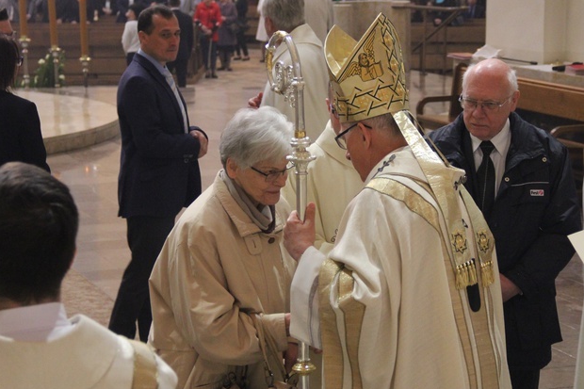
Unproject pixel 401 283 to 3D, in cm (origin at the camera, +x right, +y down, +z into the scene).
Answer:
(27, 22, 238)

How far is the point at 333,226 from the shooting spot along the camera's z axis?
3.27 m

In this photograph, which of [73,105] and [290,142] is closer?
[290,142]

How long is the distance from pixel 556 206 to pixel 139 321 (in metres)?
2.03

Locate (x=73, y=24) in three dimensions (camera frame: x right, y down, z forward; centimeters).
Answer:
(-378, -293, 1668)

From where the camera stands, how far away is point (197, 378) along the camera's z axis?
2755 mm

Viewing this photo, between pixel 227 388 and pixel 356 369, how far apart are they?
505mm

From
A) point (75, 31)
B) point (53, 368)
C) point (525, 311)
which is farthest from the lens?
point (75, 31)

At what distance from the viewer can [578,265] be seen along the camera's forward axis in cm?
602

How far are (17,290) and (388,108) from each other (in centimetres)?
129

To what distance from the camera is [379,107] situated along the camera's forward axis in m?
2.53

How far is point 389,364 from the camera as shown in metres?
2.40

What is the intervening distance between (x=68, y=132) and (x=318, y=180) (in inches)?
260

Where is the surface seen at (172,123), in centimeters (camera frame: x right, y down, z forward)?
(-53, -31, 428)

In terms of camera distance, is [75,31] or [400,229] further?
[75,31]

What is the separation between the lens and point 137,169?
4228 millimetres

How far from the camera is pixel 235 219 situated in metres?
2.73

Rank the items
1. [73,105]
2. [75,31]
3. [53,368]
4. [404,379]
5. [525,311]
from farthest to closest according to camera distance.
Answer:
[75,31] → [73,105] → [525,311] → [404,379] → [53,368]

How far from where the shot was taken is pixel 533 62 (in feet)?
26.8

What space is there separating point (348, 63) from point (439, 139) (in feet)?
2.66

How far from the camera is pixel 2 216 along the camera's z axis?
1506 millimetres

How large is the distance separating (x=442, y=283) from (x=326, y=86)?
9.86 feet

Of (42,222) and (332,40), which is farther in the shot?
(332,40)
